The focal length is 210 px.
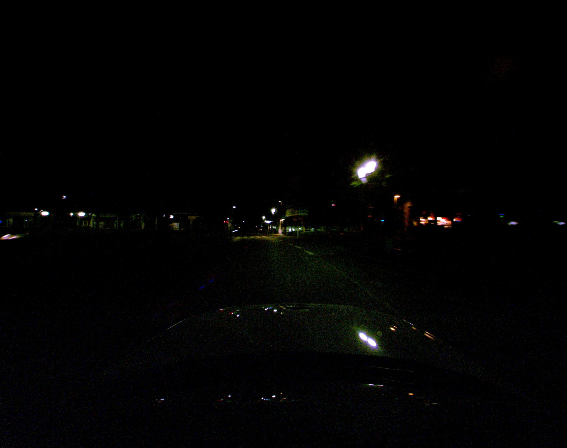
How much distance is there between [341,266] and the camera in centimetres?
741

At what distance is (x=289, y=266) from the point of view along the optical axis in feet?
25.1

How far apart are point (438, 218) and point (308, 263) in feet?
122

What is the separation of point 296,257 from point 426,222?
35734 millimetres

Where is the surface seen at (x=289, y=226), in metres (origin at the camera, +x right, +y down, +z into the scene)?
(0.31, 0.61, 39.03)

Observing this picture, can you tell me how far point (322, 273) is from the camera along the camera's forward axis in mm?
6340

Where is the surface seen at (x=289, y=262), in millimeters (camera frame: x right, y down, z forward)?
(91, 1554, 8342)

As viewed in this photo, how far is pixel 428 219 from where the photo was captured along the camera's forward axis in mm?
35507

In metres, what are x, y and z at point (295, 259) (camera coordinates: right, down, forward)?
(0.34, 1.57, 9.08)

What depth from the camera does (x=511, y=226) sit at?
9.74m

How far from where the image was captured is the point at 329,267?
7.17 meters

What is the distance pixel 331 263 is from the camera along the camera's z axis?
25.8 feet

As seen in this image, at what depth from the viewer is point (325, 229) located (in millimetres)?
33915

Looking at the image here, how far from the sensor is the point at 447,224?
3751 centimetres
